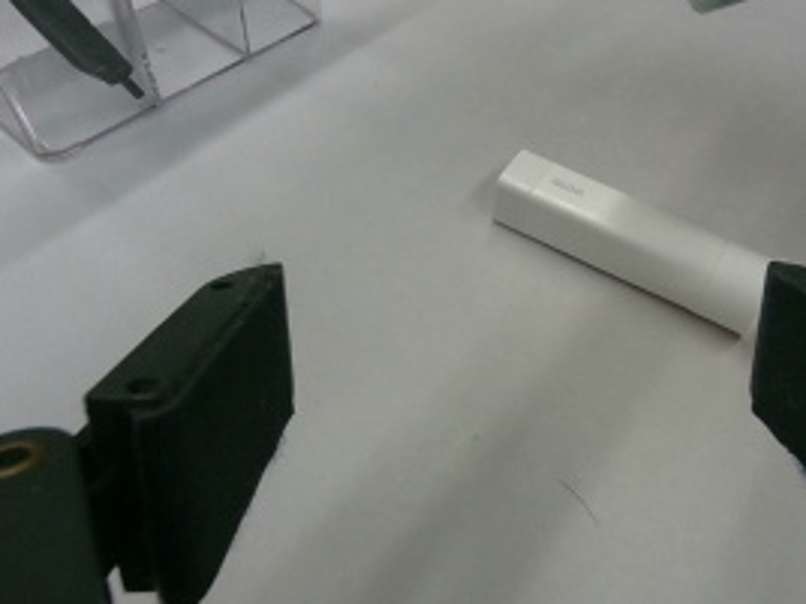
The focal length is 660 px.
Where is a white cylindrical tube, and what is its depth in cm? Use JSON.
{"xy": [678, 262], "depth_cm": 19.1}
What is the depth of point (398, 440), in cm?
16.8
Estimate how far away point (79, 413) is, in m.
0.16
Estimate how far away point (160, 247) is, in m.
0.20
